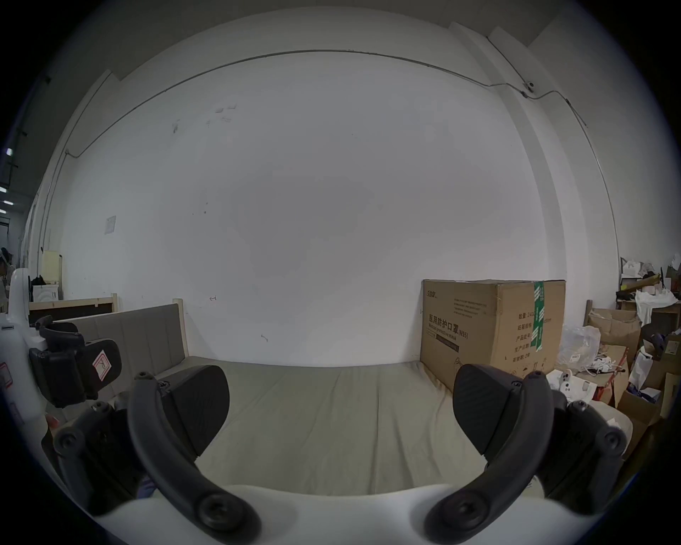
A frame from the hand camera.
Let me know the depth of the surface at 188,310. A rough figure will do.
Looks like 104 cm.
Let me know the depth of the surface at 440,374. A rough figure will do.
Looks like 83 cm.
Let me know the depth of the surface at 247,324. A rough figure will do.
Looks like 106 cm.
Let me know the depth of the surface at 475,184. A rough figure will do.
Looks like 112 cm.
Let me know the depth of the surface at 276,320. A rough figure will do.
Looks like 107 cm.
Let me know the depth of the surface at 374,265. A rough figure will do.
Looks like 109 cm.
